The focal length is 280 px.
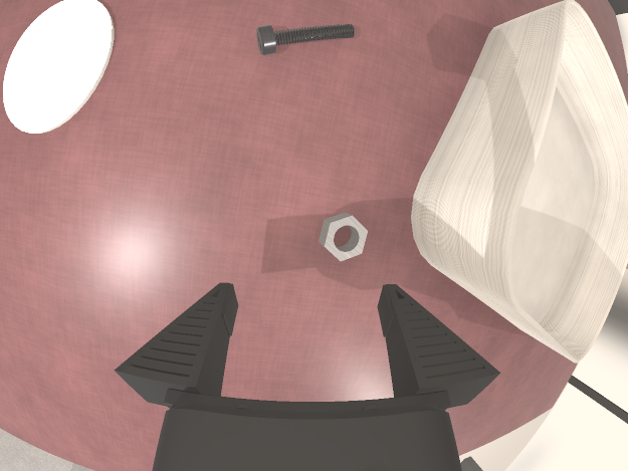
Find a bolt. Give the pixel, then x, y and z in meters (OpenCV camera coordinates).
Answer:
[299, 35], at (-0.008, -0.119, 0.139)

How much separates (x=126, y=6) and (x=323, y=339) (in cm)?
28.0

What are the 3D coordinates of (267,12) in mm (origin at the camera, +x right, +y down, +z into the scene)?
(-30, -144, 141)

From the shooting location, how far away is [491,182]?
0.127m

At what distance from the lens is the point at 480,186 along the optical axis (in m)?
0.134

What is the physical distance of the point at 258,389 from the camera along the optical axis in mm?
197

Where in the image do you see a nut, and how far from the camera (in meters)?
(354, 240), 0.181 meters

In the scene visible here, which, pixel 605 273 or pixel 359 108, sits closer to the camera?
pixel 359 108

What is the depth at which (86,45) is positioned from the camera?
111mm

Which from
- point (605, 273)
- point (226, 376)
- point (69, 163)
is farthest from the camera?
point (605, 273)

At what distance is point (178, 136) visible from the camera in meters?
0.147

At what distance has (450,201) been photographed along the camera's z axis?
154 mm

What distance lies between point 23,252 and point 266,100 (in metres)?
0.210

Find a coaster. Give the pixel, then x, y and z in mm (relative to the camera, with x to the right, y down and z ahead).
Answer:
[60,66], at (-168, -112, 109)

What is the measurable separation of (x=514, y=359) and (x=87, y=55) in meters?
0.531

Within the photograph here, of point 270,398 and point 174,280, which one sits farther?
point 270,398

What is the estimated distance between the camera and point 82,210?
139 millimetres

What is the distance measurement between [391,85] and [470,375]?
7.00 inches

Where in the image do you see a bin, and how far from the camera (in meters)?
(562,189), 0.241 meters

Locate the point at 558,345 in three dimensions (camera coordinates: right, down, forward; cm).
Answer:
(20.1, 9.1, 15.9)

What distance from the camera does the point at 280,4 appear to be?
0.464ft
